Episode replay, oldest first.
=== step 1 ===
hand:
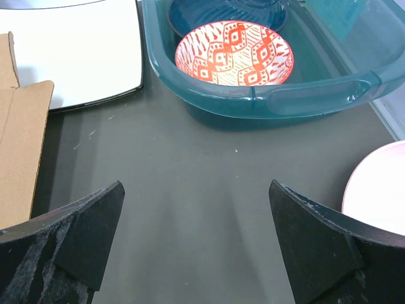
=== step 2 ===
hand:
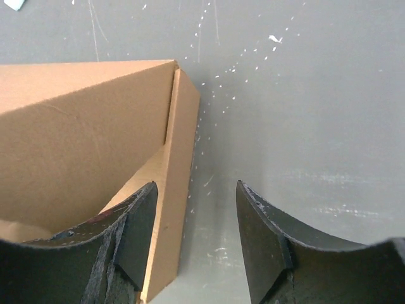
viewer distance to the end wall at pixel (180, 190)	223 mm
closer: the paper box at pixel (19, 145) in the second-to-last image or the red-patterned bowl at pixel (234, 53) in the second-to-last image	The paper box
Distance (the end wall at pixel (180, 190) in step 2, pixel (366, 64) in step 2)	196 mm
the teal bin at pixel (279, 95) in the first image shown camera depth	188 mm
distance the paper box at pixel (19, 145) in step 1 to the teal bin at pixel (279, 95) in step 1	228 mm
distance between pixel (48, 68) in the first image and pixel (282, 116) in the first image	288 mm
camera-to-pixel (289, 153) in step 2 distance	221 mm
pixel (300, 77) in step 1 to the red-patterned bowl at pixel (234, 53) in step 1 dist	89 mm
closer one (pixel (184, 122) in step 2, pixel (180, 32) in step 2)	Pixel (184, 122) in step 2
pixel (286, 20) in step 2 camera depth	240 mm
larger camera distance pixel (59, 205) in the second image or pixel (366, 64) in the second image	Pixel (366, 64) in the second image
